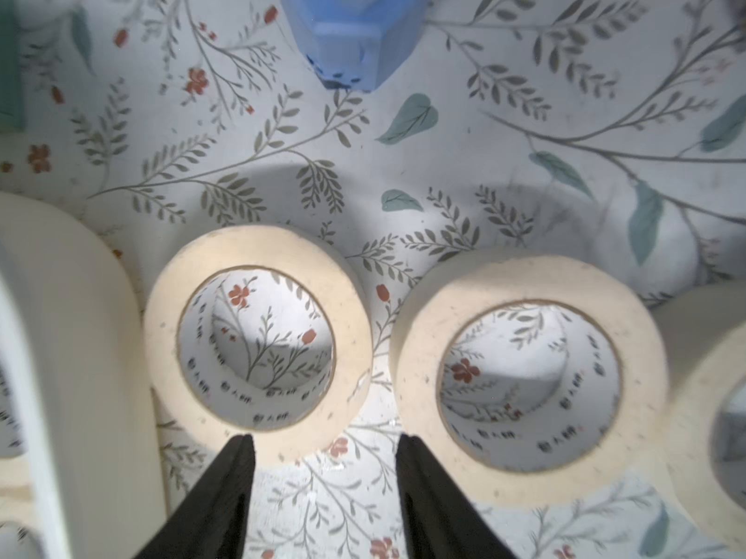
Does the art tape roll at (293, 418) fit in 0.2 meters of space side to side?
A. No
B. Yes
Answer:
B. Yes
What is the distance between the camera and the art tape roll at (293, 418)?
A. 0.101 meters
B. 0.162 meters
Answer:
B. 0.162 meters
